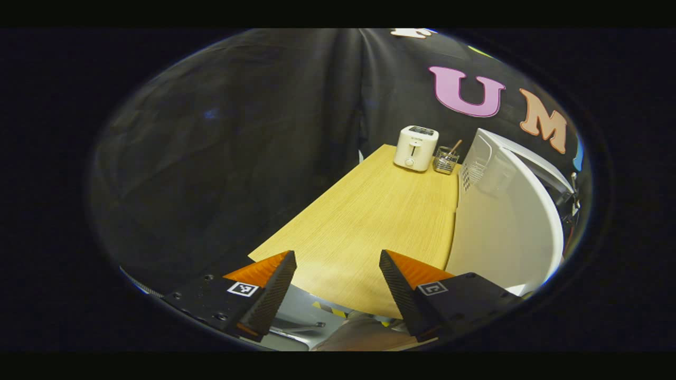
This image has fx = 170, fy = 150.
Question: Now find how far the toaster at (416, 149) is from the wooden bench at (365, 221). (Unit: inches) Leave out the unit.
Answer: 12.1

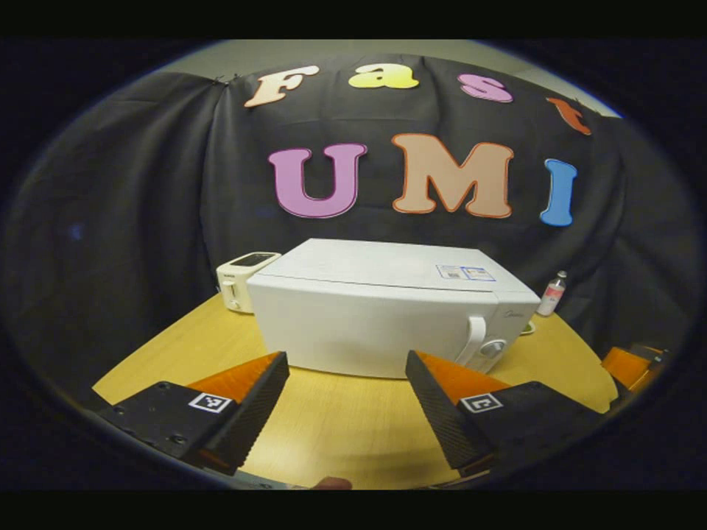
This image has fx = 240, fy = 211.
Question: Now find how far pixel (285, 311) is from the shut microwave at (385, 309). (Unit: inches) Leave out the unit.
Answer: 5.3

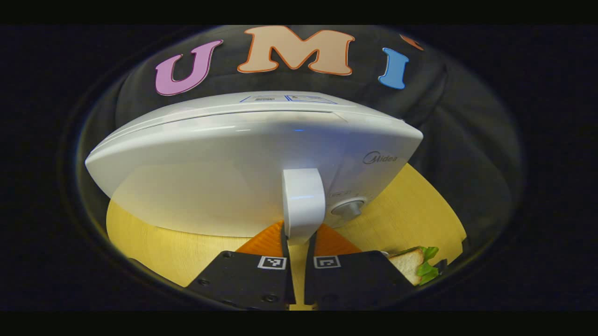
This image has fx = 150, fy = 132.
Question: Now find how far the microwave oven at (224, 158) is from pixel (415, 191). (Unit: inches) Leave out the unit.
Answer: 18.8

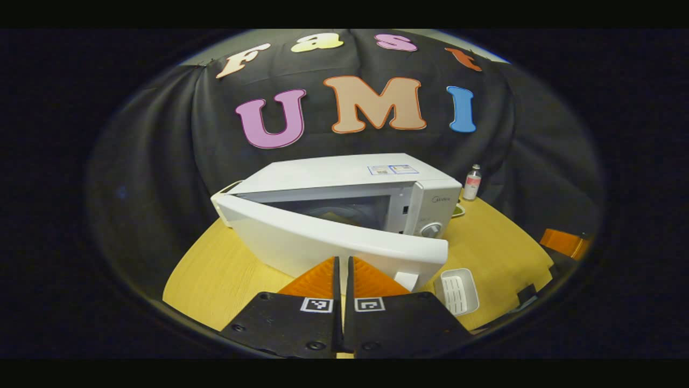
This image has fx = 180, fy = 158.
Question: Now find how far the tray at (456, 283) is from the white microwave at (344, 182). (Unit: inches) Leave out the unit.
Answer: 13.5

